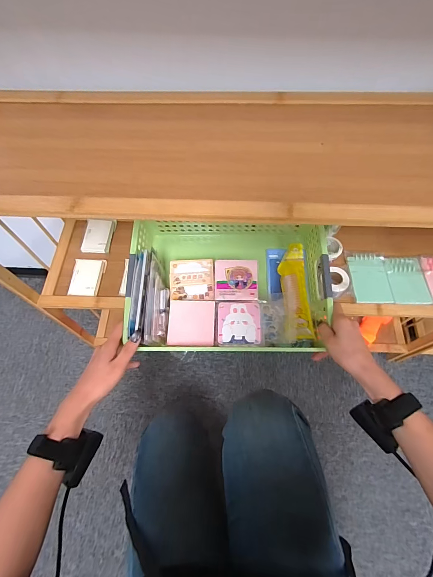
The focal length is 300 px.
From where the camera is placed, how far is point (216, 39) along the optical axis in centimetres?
54.3

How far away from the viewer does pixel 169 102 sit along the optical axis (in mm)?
440

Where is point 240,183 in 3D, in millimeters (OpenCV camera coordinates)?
(29, -126, 358)

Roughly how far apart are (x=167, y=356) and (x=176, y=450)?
14.23 inches

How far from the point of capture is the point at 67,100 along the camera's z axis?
0.44 meters

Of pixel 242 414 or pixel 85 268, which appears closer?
pixel 242 414

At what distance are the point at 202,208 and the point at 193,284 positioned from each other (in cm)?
23.8

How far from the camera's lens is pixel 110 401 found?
891mm

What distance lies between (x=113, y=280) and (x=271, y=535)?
20.27 inches

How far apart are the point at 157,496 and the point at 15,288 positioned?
442 millimetres

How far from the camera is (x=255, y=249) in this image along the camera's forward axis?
24.45 inches

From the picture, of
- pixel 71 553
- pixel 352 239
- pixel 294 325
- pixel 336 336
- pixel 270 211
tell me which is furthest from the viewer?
pixel 71 553

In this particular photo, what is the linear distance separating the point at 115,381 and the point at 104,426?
0.53 metres

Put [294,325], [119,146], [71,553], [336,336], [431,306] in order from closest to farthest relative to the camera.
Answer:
[119,146] < [336,336] < [294,325] < [431,306] < [71,553]

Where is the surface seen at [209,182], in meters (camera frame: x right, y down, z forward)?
(-0.008, -0.127, 0.362)

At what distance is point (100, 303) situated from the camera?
59.6 centimetres

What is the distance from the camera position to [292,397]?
888 mm

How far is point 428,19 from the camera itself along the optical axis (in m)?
0.45

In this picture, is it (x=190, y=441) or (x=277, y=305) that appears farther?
(x=190, y=441)

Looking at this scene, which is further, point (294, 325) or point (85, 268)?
point (85, 268)

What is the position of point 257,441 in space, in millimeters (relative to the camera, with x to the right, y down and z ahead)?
(63, 231, 451)

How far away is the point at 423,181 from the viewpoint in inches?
14.18

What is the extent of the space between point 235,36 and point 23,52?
34.8cm
